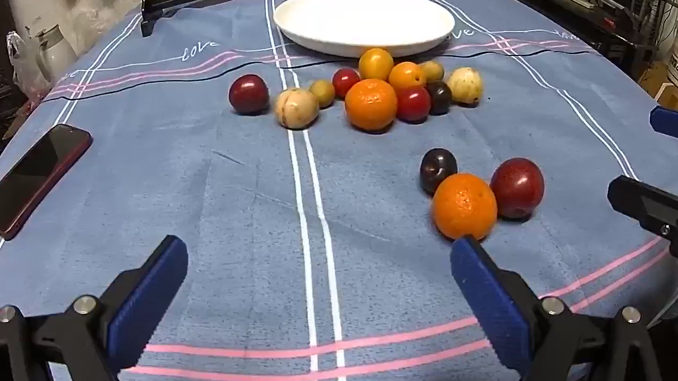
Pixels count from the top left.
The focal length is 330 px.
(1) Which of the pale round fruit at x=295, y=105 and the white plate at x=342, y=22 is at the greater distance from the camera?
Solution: the white plate
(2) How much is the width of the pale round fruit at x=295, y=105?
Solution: about 1.6in
